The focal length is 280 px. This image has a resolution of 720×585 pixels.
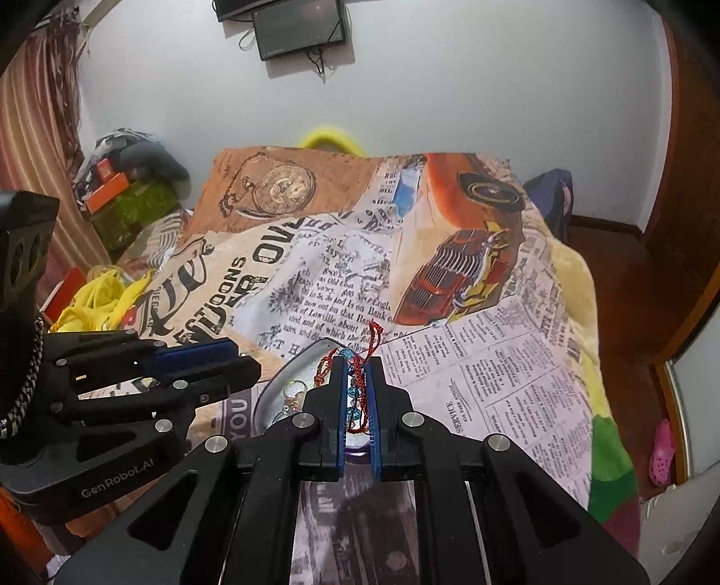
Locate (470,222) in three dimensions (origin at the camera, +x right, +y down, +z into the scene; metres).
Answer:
(0.203, -0.128, 0.430)

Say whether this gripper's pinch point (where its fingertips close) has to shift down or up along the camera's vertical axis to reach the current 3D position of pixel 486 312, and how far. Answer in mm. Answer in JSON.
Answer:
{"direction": "up", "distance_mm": 22}

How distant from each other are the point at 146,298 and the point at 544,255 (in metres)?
0.563

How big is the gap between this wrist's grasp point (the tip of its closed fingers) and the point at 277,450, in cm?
6.8

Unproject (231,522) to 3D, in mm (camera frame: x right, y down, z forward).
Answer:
(-32, 60, 51)

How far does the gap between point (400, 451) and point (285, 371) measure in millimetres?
153

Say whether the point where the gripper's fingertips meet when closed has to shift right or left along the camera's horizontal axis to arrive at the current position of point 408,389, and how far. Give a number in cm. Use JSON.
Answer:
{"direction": "right", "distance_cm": 4.4}

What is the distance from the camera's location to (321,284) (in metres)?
0.290

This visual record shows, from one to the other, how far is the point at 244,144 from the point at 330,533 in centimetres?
157.1

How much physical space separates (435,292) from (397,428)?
221 mm

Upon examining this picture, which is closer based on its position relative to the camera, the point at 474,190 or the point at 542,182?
the point at 474,190

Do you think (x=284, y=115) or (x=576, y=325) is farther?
(x=284, y=115)

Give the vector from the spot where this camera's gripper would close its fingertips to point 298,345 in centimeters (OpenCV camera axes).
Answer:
(-5.1, 0.8, 12.6)

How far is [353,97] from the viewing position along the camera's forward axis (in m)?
1.024

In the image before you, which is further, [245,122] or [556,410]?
[245,122]

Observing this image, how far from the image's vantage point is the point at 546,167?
3.485 feet

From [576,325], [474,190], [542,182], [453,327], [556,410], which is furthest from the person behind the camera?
[542,182]

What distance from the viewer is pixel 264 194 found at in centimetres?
51.2

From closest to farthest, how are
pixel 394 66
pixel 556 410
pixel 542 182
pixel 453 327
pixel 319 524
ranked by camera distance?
pixel 319 524 < pixel 556 410 < pixel 453 327 < pixel 394 66 < pixel 542 182

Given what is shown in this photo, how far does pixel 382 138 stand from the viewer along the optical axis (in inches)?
45.54

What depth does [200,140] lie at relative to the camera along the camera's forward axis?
121.6 centimetres

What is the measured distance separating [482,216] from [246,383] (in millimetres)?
458

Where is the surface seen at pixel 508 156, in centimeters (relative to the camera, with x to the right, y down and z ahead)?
(78.2, -70.3, 108.4)

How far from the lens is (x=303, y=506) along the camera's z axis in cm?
14.6

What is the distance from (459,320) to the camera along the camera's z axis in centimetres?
24.7

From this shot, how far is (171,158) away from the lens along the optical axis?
1223 millimetres

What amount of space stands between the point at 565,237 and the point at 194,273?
1429mm
